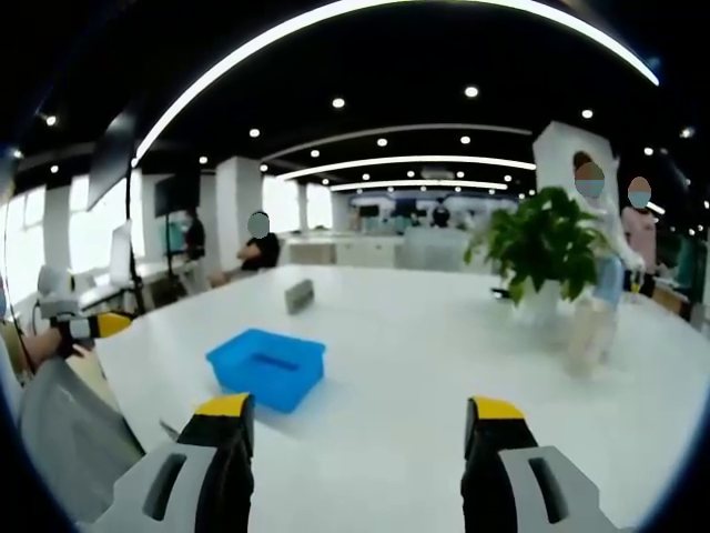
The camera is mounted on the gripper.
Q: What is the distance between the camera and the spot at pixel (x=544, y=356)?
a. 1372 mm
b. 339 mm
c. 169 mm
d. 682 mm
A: b
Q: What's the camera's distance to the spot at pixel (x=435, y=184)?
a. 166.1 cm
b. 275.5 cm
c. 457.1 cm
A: c
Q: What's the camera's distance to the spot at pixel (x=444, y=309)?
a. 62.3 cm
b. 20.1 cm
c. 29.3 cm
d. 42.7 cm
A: a
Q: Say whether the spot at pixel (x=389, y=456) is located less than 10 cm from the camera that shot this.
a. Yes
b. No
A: b
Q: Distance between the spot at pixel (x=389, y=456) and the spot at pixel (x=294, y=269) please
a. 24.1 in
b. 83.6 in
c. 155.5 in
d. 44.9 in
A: d
